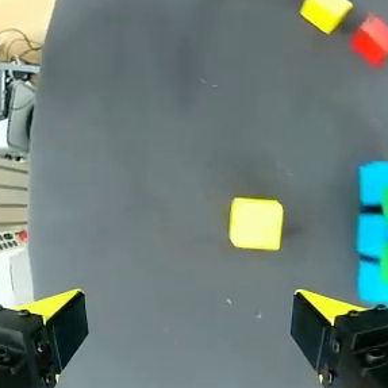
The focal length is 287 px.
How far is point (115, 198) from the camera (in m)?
0.216
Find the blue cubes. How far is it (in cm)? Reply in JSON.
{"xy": [379, 234], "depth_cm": 17.9}
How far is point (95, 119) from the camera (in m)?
0.220
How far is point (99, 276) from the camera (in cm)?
21.4
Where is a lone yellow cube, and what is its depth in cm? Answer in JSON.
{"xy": [257, 222], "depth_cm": 17.9}
